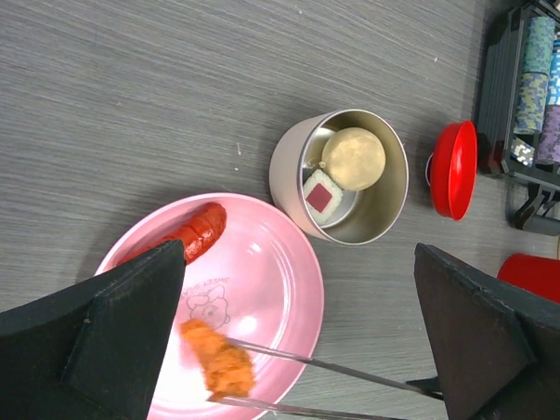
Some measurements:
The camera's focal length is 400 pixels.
### The orange nugget near (224, 360) is on the left or the right of the end effector?
left

### Looking at the gripper, is the pink plate near (253, 284) off to its left or its right?
left

### Compared with the jaws, is the red sausage near (199, 233) on the left or the right?
left

### how far forward must the claw go to be level with the red sausage near (199, 233)
Give it in mm. Digits only.
95

